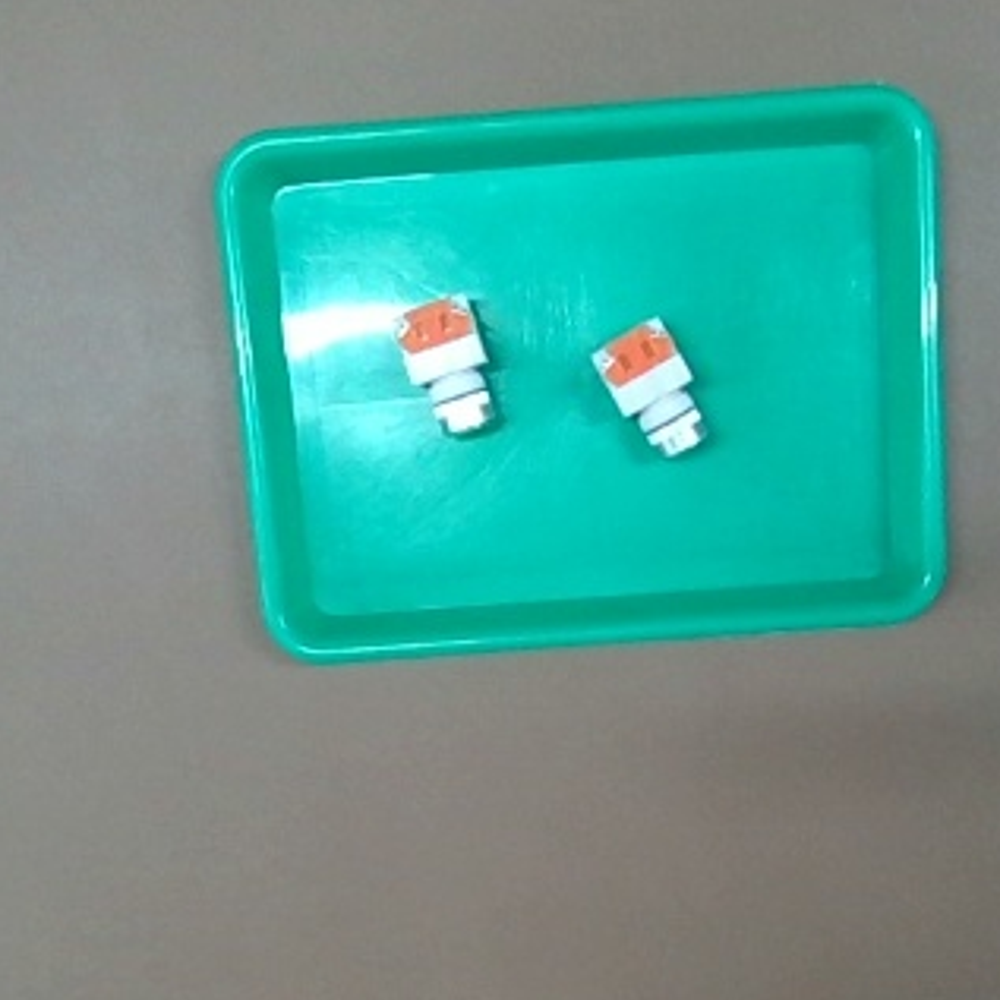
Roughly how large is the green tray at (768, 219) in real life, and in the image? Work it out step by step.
True span ~ 33.5 cm
Edges: (243, 402), (938, 349)
Span in the image = sqrt((938 - 243)**2 + (402 - 349)**2) = 697 px
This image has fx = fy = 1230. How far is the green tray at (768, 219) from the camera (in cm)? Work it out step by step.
Distance = focal length * true span / span in the image = 1230 * 33.5 / 697 = 59.1 cm
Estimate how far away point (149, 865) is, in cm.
64.9
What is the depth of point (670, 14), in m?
0.578
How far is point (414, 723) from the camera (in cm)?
63.7
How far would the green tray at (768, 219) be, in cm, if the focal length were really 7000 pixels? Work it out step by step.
Distance = focal length * true span / span in the image = 7000 * 33.5 / 697 = 336.4 cm
